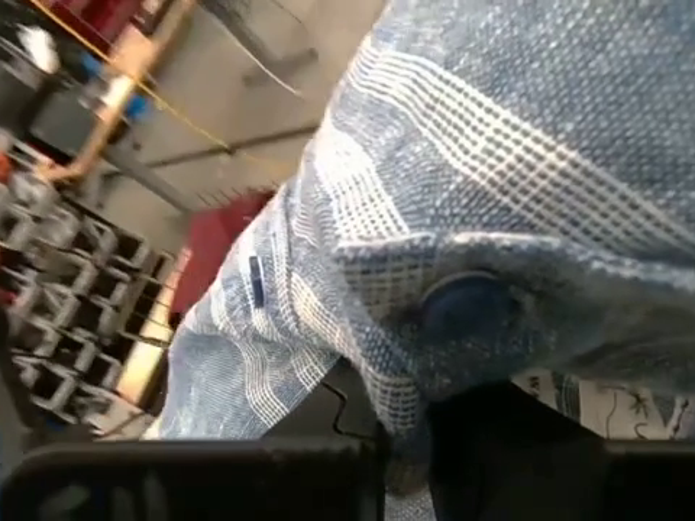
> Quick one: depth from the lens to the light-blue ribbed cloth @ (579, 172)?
Around 6.3 cm.
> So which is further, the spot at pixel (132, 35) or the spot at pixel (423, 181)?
The spot at pixel (132, 35).
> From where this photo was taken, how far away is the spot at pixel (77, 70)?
Around 233.5 cm.
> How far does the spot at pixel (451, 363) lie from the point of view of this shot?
Around 6.9 cm.
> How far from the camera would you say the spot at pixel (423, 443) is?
Around 7.2 cm.
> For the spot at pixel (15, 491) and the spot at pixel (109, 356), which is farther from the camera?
The spot at pixel (109, 356).
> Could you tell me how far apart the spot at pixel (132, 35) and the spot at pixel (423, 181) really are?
Around 284.6 cm.
